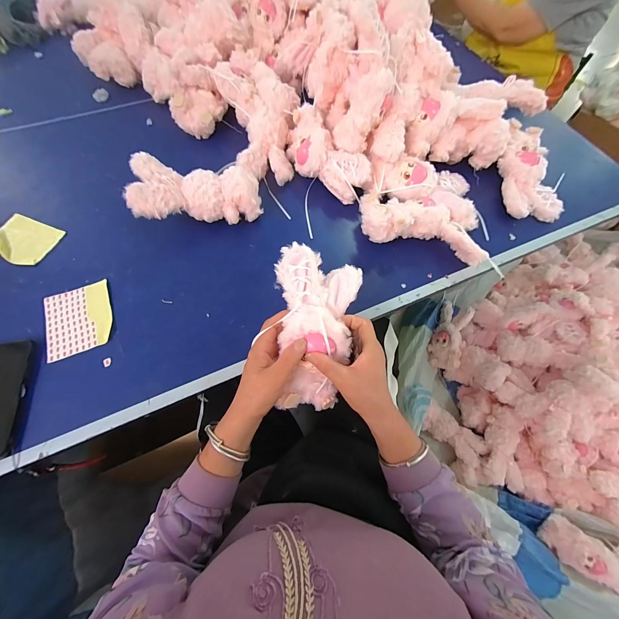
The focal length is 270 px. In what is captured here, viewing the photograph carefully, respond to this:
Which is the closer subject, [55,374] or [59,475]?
[55,374]

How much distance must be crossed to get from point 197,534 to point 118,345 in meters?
0.292

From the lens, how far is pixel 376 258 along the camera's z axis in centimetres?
51.5

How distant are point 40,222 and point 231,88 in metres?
0.469

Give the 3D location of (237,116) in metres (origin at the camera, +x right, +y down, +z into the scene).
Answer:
(-0.164, -0.437, 0.622)

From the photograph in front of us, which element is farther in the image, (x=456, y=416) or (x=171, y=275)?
(x=456, y=416)

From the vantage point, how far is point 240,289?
1.585 ft

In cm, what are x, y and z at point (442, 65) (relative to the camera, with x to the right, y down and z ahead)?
(24.3, -44.4, 49.9)

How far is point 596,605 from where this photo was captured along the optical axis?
25.56 inches

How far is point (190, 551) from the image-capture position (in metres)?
0.323

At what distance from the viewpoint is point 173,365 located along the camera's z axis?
16.54 inches

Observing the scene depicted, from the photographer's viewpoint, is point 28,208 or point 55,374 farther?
point 28,208

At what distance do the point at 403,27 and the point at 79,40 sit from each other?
0.802 meters

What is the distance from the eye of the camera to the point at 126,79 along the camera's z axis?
2.251 feet

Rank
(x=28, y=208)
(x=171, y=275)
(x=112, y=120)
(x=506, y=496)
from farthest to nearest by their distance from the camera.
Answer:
(x=506, y=496), (x=112, y=120), (x=28, y=208), (x=171, y=275)

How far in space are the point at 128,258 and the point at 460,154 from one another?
691 millimetres

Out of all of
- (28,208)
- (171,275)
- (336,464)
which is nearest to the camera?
(336,464)

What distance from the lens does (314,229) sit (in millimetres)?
538

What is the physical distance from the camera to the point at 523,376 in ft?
2.751

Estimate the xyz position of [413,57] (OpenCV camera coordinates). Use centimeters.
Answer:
(19.5, -47.2, 51.4)

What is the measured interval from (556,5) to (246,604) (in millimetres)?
1395

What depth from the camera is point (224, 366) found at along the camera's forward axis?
0.426 metres

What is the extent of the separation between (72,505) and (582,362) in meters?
1.219
